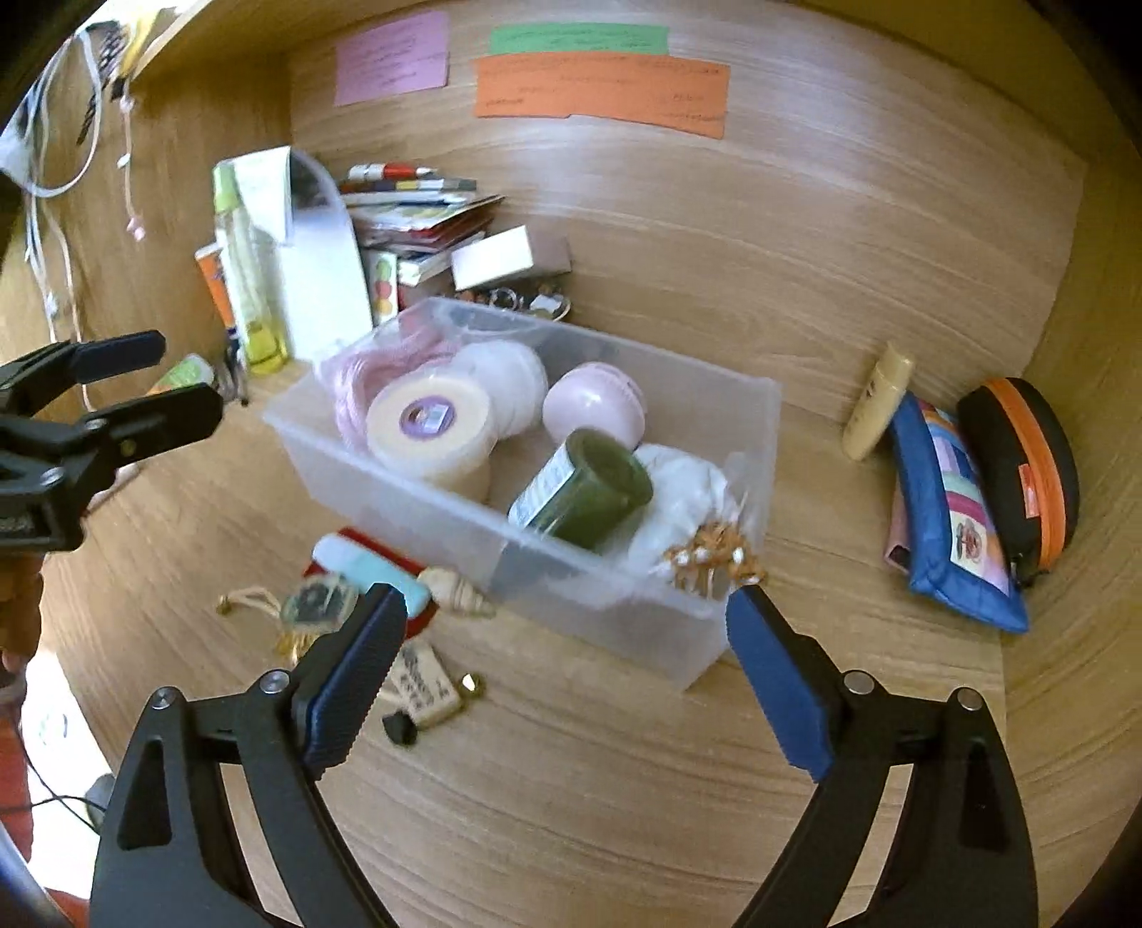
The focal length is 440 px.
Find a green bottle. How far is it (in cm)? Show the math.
Position in the image: (592, 481)
Edge pixels: (544, 465), (617, 525)
Apparent span = √((617 − 544)² + (525 − 465)²) = 94 px
Physical span ≈ 3.7 cm
Distance = focal length × physical span / apparent span = 440 × 3.7 / 94 = 17.3 cm
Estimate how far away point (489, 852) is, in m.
0.13
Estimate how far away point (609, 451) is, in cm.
17.5
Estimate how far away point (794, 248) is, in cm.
27.1
